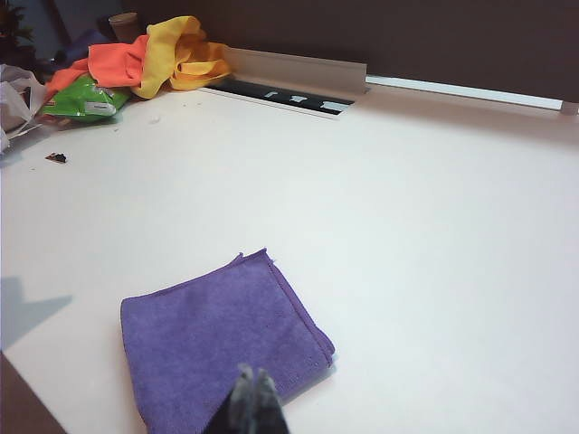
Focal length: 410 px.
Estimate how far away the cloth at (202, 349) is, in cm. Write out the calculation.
Actual size ≈ 15.1 cm
Endpoints: (132, 377), (304, 310)
Apparent size = √((304 − 132)² + (377 − 310)²) = 185 px
Depth = focal length × actual size / apparent size = 410 × 15.1 / 185 = 33.5 cm
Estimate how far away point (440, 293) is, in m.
0.38
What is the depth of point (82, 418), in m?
0.33
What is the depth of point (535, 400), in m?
0.30
